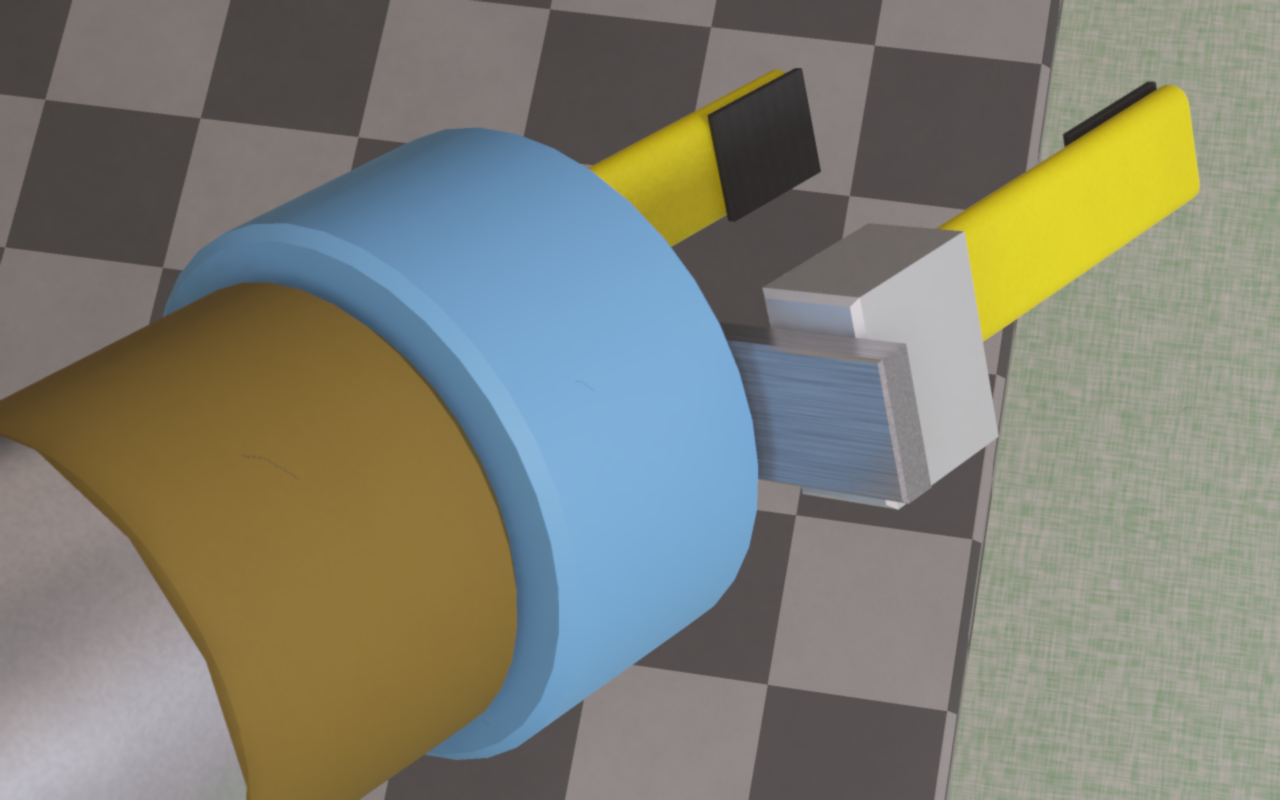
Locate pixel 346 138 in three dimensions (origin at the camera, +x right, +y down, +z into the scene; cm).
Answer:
(-8.0, -7.1, 78.9)

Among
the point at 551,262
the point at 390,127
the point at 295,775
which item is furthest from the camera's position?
the point at 390,127

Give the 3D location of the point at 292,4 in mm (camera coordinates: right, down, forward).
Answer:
(-96, -109, 805)

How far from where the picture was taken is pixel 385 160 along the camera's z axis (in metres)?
0.384

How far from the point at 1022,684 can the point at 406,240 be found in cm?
129.0

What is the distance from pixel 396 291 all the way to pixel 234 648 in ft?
0.172

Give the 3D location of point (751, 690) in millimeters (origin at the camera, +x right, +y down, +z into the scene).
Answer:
(28, 72, 723)

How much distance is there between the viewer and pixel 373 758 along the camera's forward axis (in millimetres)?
348

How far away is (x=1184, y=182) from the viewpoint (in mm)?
443

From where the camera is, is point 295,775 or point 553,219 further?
point 553,219

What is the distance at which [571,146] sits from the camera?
2.562 ft

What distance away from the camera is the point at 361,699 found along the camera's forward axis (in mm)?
340

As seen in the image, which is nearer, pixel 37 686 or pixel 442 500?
pixel 37 686

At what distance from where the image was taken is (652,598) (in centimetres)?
37.2

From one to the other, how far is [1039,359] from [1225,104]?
196 millimetres

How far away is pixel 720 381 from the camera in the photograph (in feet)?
1.221

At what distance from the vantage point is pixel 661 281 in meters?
0.370

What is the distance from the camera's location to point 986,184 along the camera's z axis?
0.765 m

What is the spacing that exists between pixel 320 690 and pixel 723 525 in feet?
0.220

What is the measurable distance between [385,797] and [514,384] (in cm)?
38.8

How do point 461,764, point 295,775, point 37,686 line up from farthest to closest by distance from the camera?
1. point 461,764
2. point 295,775
3. point 37,686

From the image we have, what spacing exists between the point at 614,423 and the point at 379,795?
0.381m
